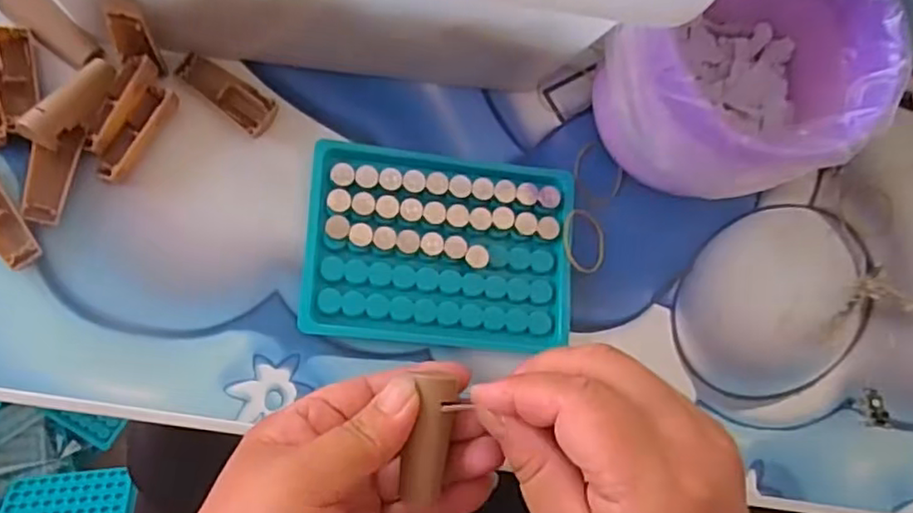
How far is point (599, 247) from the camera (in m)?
0.34
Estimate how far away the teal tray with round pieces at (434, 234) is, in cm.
32.5
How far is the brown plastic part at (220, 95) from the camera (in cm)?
32.0
